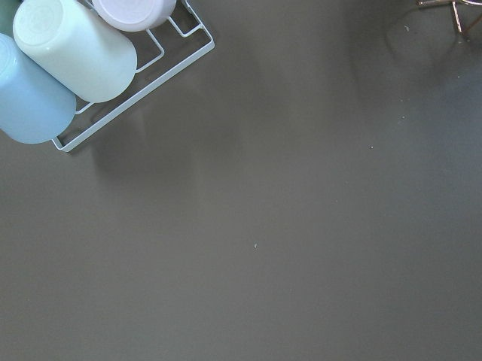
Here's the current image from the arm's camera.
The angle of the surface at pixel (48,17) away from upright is 84 deg.
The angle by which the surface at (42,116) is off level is 78 deg.
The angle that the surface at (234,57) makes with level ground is 0 deg.
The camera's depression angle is 81 deg.
